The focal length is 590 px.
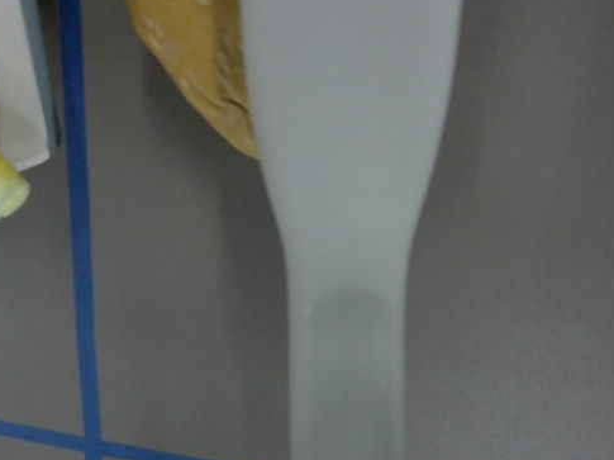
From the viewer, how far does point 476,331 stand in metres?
0.26

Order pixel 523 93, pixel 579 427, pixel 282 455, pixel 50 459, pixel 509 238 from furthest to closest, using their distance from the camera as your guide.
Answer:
pixel 50 459 > pixel 282 455 > pixel 579 427 > pixel 509 238 > pixel 523 93

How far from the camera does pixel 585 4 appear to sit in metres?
0.20

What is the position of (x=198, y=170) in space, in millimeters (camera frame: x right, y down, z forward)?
(-47, -26, 251)

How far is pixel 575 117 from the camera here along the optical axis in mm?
219

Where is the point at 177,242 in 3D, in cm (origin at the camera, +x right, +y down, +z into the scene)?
(-5.9, 0.6, 26.5)

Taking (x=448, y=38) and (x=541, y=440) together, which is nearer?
(x=448, y=38)

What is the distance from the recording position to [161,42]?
0.18 meters

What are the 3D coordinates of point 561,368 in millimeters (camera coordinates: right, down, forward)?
(108, 59, 255)

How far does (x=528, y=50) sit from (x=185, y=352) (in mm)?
200

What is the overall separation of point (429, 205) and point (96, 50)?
0.15m

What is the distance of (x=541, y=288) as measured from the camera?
9.62 inches

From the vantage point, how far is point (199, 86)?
18.7cm

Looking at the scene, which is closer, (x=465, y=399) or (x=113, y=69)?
(x=113, y=69)

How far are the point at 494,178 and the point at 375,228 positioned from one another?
13.0 cm

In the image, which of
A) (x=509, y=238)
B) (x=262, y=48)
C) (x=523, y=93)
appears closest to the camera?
(x=262, y=48)

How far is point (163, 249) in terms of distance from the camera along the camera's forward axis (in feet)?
0.88

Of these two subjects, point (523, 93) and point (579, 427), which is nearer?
point (523, 93)

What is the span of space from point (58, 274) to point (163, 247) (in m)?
0.06

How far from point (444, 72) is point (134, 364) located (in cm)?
23.2

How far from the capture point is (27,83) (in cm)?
20.6

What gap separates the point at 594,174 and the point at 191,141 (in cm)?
16.0

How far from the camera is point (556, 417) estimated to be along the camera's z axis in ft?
0.86
